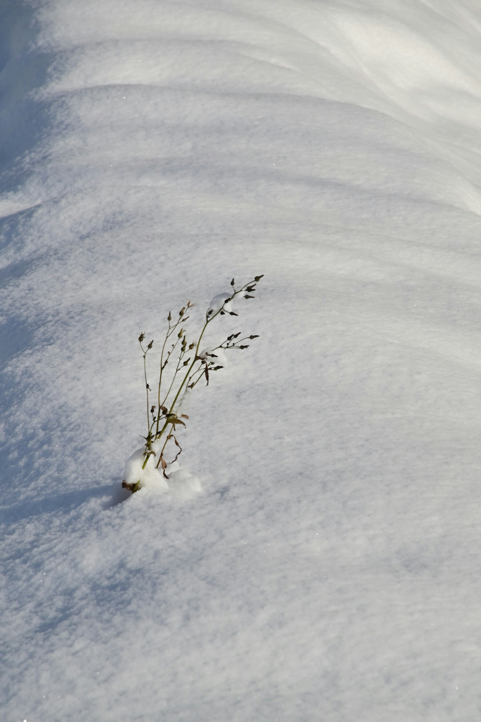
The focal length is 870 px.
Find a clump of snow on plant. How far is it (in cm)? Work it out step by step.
Position in the image: (157, 478)
Edges: (125, 463), (201, 490)
Span in pixels = sqrt((201 - 125)^2 + (490 - 463)^2) = 81 px
Physical span ≈ 8.2 cm
Distance from the camera = focal length * physical span / span in pixels = 870 * 8.2 / 81 = 88.1 cm
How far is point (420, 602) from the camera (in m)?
0.80
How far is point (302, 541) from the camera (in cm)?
84.3
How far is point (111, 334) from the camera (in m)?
1.09
